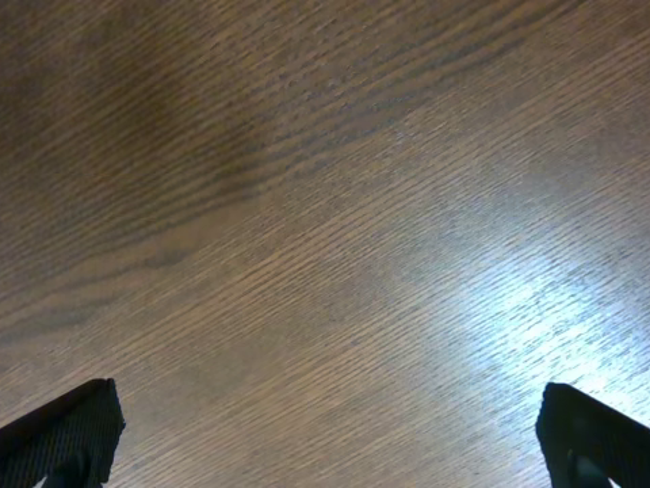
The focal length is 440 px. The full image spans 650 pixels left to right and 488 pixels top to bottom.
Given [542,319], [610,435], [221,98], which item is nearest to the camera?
[610,435]

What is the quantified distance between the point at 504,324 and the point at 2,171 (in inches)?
8.94

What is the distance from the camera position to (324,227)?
0.190 m

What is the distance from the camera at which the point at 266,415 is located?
8.14 inches

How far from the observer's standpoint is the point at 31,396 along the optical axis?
0.654ft

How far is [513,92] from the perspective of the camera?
0.182 meters

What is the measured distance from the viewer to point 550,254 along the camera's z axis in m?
0.197

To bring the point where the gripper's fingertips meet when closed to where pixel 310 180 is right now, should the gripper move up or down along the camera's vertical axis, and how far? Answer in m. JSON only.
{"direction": "up", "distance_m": 0.061}

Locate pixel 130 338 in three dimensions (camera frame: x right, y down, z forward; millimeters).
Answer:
(-87, 42, 196)

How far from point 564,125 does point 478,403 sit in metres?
0.132

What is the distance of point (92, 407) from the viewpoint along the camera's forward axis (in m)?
0.085

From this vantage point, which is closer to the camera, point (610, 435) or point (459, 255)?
point (610, 435)

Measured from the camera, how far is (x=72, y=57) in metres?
0.171

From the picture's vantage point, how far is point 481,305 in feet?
0.658

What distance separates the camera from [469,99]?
0.181 m

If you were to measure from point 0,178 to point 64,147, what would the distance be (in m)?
0.030

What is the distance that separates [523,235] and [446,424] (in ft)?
0.321

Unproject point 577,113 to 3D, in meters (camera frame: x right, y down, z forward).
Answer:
(0.107, -0.055, 0.185)

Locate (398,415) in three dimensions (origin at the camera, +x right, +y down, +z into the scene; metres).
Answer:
(0.035, 0.082, 0.210)

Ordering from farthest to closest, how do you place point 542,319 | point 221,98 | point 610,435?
point 542,319 > point 221,98 > point 610,435

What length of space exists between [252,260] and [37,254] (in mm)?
92

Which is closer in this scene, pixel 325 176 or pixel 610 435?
pixel 610 435

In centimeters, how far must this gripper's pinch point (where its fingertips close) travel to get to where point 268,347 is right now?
10.9

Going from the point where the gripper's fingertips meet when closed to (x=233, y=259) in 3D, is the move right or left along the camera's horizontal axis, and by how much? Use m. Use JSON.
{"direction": "left", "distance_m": 0.039}

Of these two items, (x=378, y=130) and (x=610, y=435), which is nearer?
(x=610, y=435)

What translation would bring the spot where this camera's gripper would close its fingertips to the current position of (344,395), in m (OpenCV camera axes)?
(0.009, 0.036, 0.112)

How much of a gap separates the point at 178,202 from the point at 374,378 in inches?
4.67
